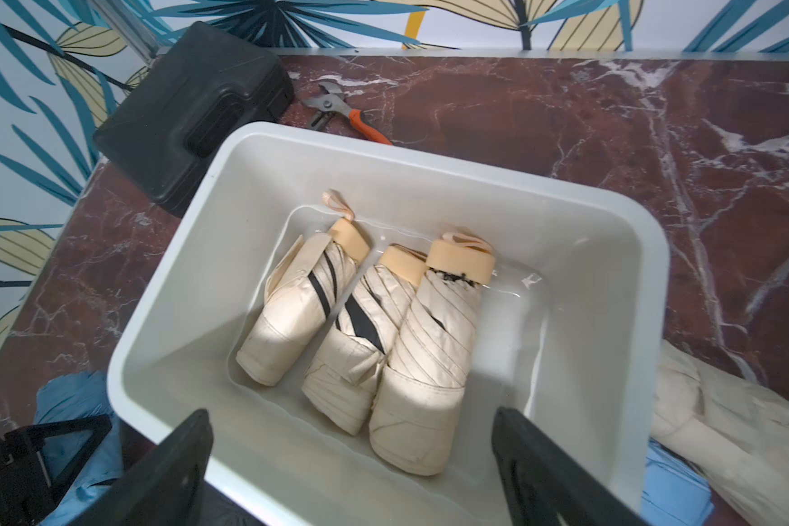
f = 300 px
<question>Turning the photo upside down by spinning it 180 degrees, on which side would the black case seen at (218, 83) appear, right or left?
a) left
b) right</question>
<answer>b</answer>
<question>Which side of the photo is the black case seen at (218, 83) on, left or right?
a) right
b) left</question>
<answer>b</answer>
